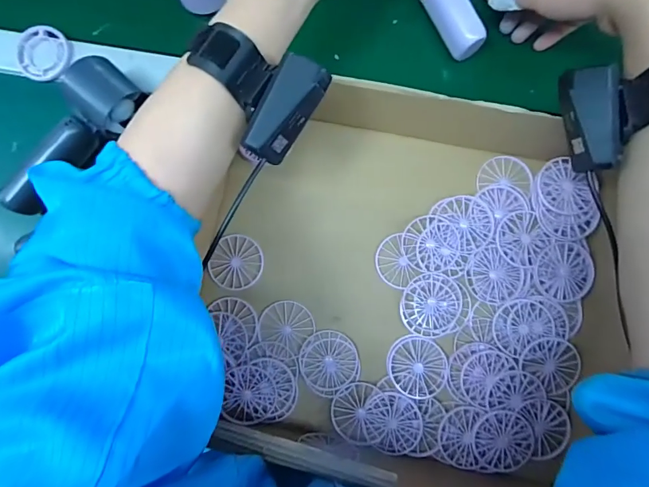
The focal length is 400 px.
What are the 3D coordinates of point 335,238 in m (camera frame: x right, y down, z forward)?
(0.010, -0.005, 0.368)

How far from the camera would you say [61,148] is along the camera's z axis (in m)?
0.350

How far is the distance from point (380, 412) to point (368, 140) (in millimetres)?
246

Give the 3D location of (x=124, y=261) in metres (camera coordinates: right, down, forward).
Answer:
(-0.104, 0.009, 0.209)

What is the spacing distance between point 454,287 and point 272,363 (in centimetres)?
17.4

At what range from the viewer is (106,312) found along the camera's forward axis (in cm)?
18.8

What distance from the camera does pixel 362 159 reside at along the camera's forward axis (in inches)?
14.94

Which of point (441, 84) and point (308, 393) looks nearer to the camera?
point (308, 393)

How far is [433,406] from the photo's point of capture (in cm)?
34.3

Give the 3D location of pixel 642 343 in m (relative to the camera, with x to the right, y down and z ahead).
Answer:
(0.199, 0.062, 0.248)

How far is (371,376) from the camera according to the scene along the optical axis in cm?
35.0

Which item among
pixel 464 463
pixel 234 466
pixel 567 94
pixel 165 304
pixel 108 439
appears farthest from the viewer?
pixel 464 463

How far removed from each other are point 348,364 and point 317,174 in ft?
0.573

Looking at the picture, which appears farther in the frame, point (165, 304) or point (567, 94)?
point (567, 94)

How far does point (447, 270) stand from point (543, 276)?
0.082 meters

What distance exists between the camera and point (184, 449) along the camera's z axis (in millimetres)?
200

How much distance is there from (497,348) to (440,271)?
0.269 ft

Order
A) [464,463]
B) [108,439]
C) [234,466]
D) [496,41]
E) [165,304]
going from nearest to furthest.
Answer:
[108,439] → [165,304] → [234,466] → [464,463] → [496,41]

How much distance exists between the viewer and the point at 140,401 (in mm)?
188

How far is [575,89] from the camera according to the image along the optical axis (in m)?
0.271

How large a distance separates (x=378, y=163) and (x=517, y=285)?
0.167m

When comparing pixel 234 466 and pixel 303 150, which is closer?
pixel 234 466

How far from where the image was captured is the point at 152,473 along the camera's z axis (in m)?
0.180
